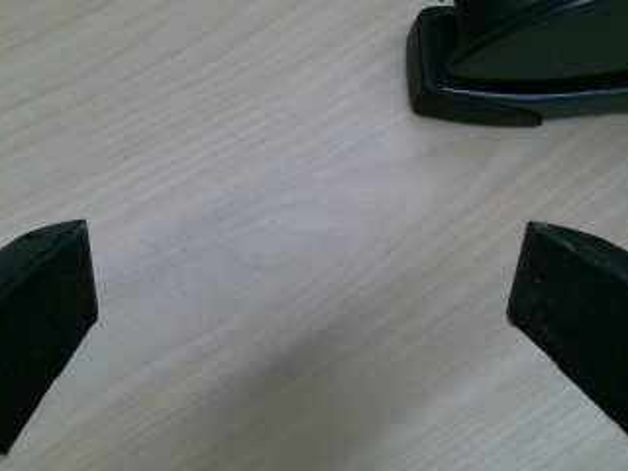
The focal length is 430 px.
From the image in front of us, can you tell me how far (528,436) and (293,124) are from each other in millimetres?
143

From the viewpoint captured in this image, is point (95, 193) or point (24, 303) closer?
point (24, 303)

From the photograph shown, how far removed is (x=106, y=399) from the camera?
0.468 feet

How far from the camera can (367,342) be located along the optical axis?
152 mm

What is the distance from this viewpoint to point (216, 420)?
14.2cm

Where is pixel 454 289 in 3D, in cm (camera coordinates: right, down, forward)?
(5.0, 2.0, 16.0)

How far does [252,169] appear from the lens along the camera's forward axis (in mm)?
175

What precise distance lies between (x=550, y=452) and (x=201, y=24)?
22.3 cm

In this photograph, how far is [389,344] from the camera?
152 mm

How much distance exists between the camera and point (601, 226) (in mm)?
170

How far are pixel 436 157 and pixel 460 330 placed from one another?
2.73 inches

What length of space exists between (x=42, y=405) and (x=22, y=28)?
18.2 centimetres

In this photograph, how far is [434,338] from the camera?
0.154 metres

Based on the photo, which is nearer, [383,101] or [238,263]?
[238,263]

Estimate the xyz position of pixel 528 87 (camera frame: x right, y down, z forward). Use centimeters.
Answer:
(8.2, -5.7, 17.1)

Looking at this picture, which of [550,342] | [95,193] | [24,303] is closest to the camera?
[24,303]

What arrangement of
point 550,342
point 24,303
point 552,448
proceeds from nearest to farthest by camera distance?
point 24,303 → point 550,342 → point 552,448

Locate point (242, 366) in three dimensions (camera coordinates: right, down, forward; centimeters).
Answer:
(-2.5, 4.6, 14.8)

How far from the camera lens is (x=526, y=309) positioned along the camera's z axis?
95 mm

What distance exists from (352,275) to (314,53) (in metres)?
0.106

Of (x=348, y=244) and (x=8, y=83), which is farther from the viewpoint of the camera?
(x=8, y=83)

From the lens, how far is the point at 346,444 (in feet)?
0.462

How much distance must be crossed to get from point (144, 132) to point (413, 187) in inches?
4.59
